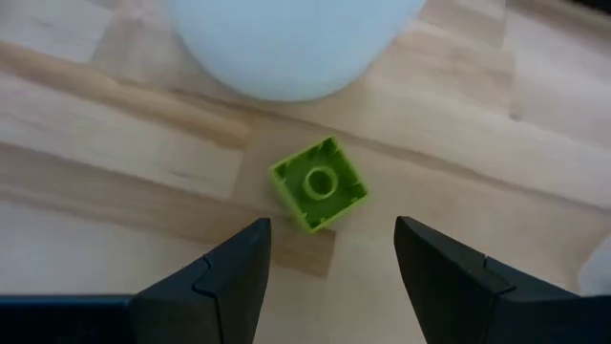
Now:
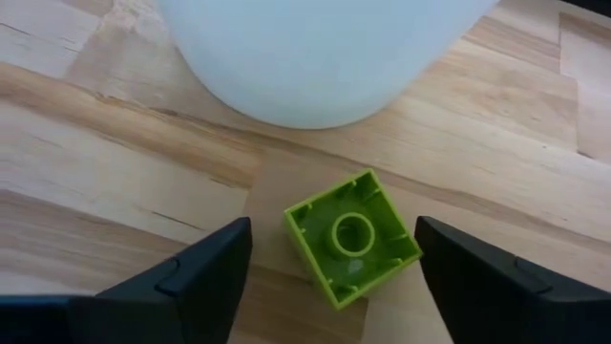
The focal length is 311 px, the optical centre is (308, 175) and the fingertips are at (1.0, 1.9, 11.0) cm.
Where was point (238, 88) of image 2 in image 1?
[231, 71]
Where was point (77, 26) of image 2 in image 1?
[95, 19]
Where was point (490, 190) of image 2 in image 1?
[435, 148]
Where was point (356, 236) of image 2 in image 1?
[323, 183]
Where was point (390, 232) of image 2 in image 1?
[348, 181]
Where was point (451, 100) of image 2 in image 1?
[406, 74]
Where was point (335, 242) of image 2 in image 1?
[308, 189]
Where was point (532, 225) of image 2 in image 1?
[468, 176]
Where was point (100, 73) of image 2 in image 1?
[118, 59]
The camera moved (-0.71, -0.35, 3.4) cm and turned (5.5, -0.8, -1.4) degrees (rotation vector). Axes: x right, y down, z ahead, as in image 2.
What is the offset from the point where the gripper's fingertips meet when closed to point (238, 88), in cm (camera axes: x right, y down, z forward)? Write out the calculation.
Same point in image 1: (231, 71)
Lens distortion: small
With the camera's turn undone = (231, 71) rotated by (-5.5, 0.8, 1.4) degrees = (240, 102)
Disparity in y = 102 − 88 = 14 px
Pixels from centre = 102 − 175 = -73 px
Depth = (focal length × move down − pixels from centre × move ahead) ÷ disparity = (311 × (-0.35) − (-73) × 3.4) ÷ 14 = (-108.85 − (-248.2)) ÷ 14 = 139.35 ÷ 14 = 10.0 cm
Right of the camera = (x − centre x) × depth ÷ focal length = (238 − 308) × 10.0 ÷ 311 = -2.3 cm
Down from the camera = (y − centre y) × depth ÷ focal length = (88 − 175) × 10.0 ÷ 311 = -2.8 cm
Offset = (right, down, depth) − fingertips = (-2.3, -2.8, 10.0) − (1.0, 1.9, 11.0) = (-3.3, -4.7, -1.0) cm
Between the fingers? no
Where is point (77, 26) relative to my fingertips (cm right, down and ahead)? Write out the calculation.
Same point in image 1: (95, 19)
Lens distortion: small
With the camera's turn undone = (95, 19) rotated by (-5.5, 0.8, 1.4) degrees = (113, 51)
Disparity in x = 113 − 77 = 36 px
Pixels from centre = 113 − 308 = -195 px
Depth = (focal length × move right − pixels from centre × move ahead) ÷ disparity = (311 × (-0.71) − (-195) × 3.4) ÷ 36 = (-220.81 − (-663)) ÷ 36 = 442.19 ÷ 36 = 12.3 cm
Right of the camera ≈ -9.3 cm
Down from the camera ≈ -6.0 cm
Offset = (right, down, depth) − fingertips = (-9.3, -6.0, 12.3) − (1.0, 1.9, 11.0) = (-10.3, -7.9, 1.3) cm
Between the fingers? no
